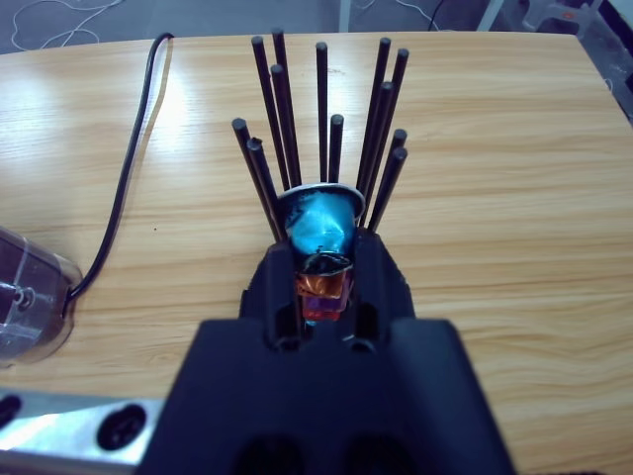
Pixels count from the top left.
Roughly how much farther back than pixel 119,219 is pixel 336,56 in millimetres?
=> 95
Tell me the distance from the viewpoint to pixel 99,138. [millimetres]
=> 323
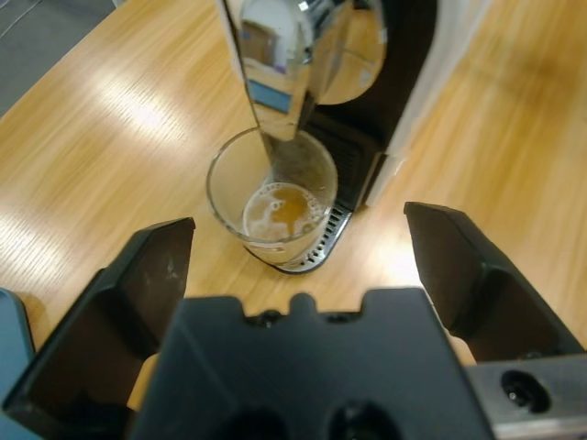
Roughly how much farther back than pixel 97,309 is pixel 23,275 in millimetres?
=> 181
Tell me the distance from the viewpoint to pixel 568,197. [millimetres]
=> 257
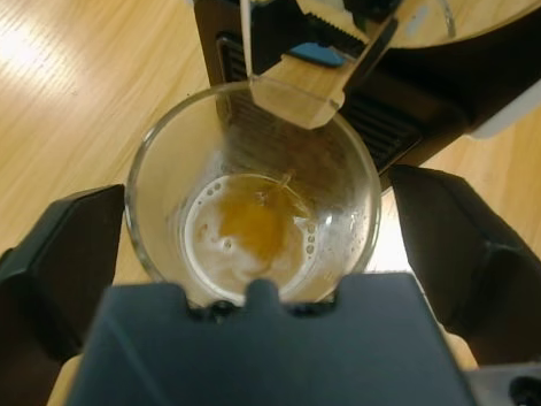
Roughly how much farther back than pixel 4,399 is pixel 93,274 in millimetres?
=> 29
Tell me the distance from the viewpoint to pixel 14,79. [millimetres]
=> 218
